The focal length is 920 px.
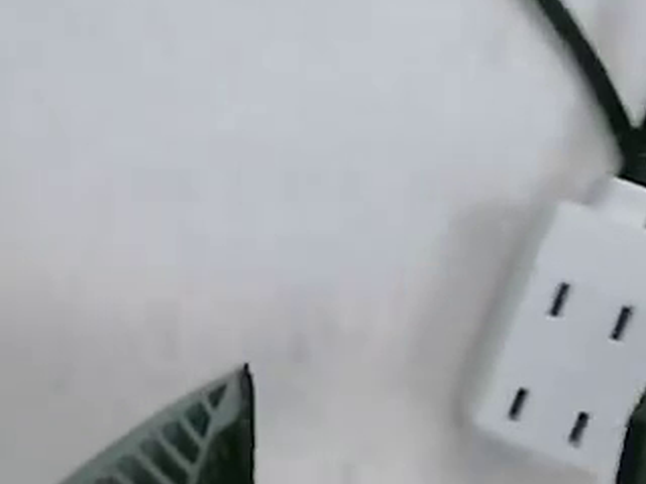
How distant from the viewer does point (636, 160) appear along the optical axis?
0.168m

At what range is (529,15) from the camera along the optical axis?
167 mm

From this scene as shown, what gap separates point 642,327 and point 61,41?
0.122 metres

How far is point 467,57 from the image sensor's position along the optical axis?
0.554ft

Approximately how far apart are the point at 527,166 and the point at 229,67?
0.193 feet

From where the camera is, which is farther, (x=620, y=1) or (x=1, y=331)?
(x=1, y=331)

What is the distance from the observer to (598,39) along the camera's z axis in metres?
0.166

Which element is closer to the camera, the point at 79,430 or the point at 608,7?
the point at 608,7

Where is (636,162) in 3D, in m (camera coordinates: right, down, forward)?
(0.057, -0.014, 0.168)

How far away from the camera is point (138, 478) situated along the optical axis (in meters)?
0.104

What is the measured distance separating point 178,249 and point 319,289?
0.029 metres

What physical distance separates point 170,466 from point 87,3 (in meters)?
0.104

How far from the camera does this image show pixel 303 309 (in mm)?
177

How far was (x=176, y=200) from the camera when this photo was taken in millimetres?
178

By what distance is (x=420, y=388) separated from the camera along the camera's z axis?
176 millimetres

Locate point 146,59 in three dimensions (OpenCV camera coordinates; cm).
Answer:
(-3.4, -3.5, 17.6)

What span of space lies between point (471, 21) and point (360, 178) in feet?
0.115

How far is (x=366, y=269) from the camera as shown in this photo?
0.574 feet

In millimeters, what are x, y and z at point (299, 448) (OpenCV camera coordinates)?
(-5, 40, 180)
